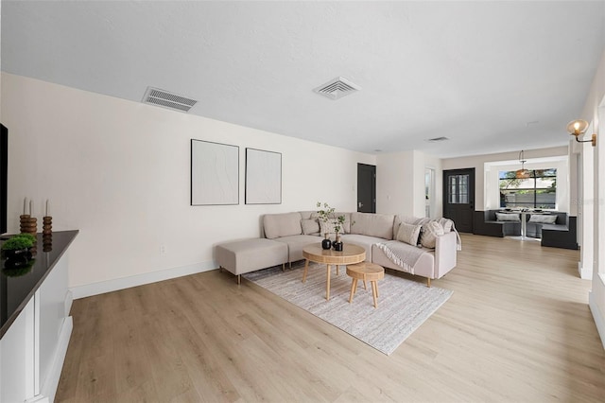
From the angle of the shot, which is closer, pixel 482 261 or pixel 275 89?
pixel 275 89

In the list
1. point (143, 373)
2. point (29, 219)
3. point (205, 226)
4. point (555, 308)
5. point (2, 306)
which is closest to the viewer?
point (2, 306)

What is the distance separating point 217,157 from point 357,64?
2.59 metres

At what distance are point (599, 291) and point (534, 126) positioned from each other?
332cm

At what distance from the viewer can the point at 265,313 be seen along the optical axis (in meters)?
2.59

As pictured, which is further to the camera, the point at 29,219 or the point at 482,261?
the point at 482,261

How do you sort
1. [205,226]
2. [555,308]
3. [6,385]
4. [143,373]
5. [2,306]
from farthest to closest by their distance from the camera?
[205,226]
[555,308]
[143,373]
[6,385]
[2,306]

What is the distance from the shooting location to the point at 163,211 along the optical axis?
138 inches

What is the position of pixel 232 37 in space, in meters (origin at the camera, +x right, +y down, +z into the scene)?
(-0.55, -1.28, 1.94)

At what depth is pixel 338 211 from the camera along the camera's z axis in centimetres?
622

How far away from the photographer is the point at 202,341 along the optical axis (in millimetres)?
2090

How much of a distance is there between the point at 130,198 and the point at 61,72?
1.47 meters

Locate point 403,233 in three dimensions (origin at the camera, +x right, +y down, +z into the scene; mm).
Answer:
(1592, 501, 3912)

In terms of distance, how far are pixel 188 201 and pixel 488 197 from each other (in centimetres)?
920

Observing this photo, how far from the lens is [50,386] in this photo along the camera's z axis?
1.45m

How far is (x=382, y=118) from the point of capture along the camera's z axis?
3.97 metres

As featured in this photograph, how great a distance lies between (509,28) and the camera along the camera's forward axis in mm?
1842

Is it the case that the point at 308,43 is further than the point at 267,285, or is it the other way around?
the point at 267,285

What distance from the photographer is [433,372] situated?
173 cm

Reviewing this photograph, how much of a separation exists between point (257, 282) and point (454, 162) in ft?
25.7

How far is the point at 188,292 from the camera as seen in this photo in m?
3.10

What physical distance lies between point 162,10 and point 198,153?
230cm

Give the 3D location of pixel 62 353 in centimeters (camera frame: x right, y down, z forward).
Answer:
(-177, 112, 183)
